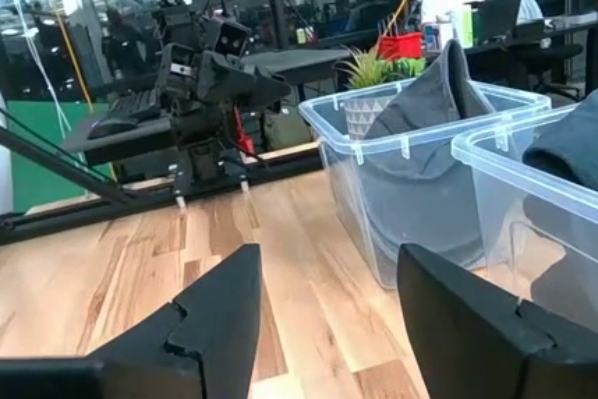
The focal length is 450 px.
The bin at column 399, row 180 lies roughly twenty-eight centimetres from the fingertips.
